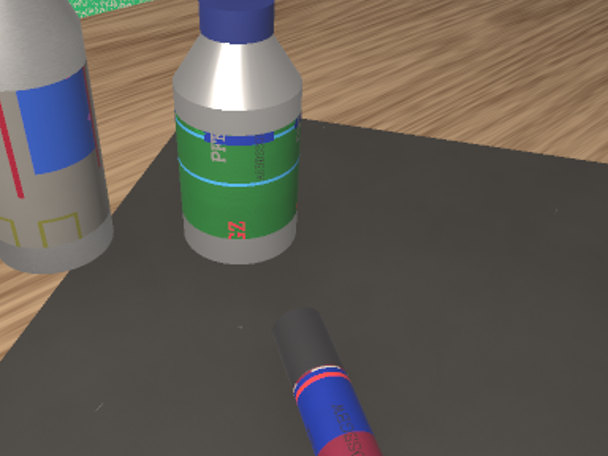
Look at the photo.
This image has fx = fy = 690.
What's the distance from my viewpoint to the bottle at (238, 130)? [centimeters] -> Estimated at 27.6 centimeters.
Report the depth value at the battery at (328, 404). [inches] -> About 9.2 inches from the camera.
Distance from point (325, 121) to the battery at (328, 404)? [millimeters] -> About 238 millimeters.
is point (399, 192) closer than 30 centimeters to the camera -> no
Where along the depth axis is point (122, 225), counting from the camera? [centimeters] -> About 33.9 centimeters.
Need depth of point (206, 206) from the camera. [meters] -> The camera is 0.303 meters from point (206, 206).
